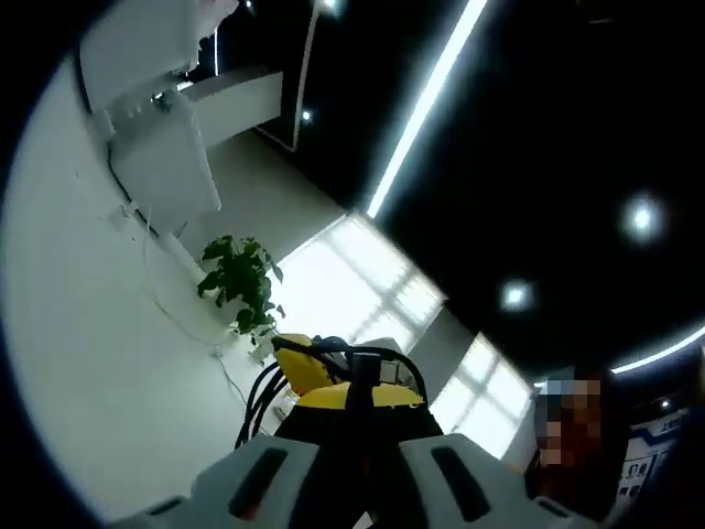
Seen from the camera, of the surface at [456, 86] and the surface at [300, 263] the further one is the surface at [300, 263].
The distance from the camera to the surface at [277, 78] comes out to 2.1m.
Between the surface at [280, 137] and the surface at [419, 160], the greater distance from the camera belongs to the surface at [280, 137].
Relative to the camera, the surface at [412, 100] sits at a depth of 1.8m.
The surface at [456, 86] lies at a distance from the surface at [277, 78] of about 2.2m.
